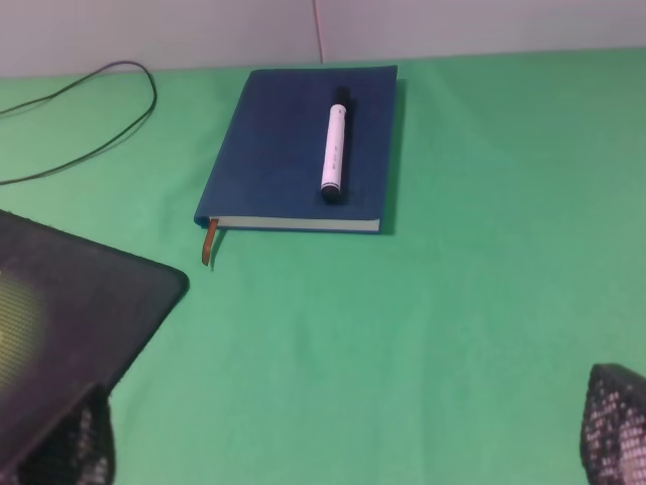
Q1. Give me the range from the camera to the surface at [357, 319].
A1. Around 441 mm.

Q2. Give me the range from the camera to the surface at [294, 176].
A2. Around 532 mm.

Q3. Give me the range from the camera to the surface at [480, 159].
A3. Around 545 mm.

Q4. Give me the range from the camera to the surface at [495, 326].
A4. Around 423 mm.

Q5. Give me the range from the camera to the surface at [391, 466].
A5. Around 366 mm.

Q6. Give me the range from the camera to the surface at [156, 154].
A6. Around 603 mm.

